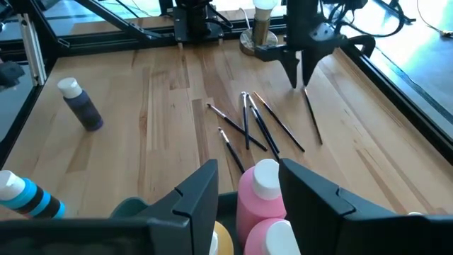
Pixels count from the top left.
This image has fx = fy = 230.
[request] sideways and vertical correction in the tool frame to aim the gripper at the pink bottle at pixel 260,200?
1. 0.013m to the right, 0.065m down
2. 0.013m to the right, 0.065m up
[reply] 1. 0.013m to the right, 0.065m down
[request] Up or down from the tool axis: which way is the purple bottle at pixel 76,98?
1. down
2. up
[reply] 1. down
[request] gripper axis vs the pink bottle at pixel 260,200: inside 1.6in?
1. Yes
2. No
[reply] 2. No
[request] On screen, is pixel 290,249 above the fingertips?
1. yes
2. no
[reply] 2. no
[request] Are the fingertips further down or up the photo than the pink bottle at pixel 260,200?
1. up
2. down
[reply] 1. up
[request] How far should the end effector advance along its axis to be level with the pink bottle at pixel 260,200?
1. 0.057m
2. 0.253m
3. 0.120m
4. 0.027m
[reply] 1. 0.057m
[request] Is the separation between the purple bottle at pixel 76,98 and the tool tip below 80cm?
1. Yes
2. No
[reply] 1. Yes
